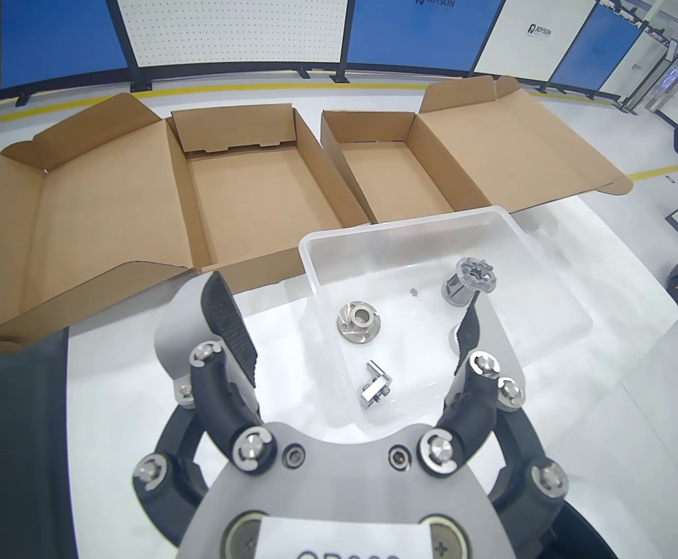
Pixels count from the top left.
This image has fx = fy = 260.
Tell me how far into the scene the round flanged metal hub at 360,322 sits, measured from the camera.
~32.8cm.
Measure how far the surface at 220,38 and the small silver angled bracket at 374,385 are from each other.
~207.3cm.
Distance from the round flanged metal hub at 360,322 to the surface at 582,424?
~32.0cm.
Estimate the distance from the camera to the surface at 374,186.
~47.9cm.
